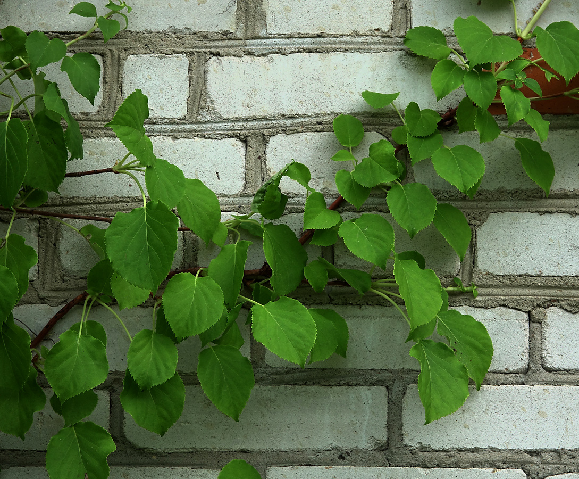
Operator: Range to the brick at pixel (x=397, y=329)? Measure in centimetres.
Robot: 57.2
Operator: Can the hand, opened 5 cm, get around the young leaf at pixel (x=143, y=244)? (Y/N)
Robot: N
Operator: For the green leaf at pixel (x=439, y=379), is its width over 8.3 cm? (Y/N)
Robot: N
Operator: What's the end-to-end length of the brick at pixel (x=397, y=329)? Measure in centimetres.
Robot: 26.1
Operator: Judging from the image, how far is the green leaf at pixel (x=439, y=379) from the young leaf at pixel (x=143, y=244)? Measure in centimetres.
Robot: 28.5
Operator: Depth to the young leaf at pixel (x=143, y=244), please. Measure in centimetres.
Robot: 43.8
